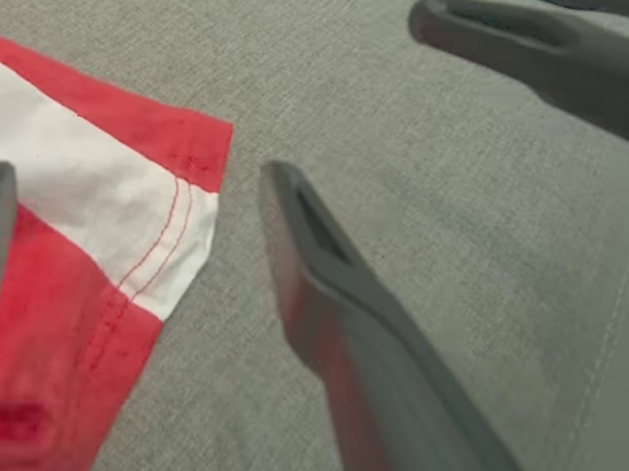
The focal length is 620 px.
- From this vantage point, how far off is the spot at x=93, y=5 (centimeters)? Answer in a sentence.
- The spot at x=93, y=5 appears at a camera distance of 23.8 centimeters.
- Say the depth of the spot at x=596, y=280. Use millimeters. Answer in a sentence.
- The depth of the spot at x=596, y=280 is 260 millimeters.
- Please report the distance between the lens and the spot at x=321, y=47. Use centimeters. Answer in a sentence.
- Measured from the camera, the spot at x=321, y=47 is 27.2 centimeters away.
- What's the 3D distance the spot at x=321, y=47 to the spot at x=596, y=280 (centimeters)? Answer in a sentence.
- From the spot at x=321, y=47 to the spot at x=596, y=280 it is 13.2 centimeters.
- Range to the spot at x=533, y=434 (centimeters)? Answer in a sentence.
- Relative to the camera, the spot at x=533, y=434 sits at a depth of 21.6 centimeters.
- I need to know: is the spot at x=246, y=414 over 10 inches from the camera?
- no
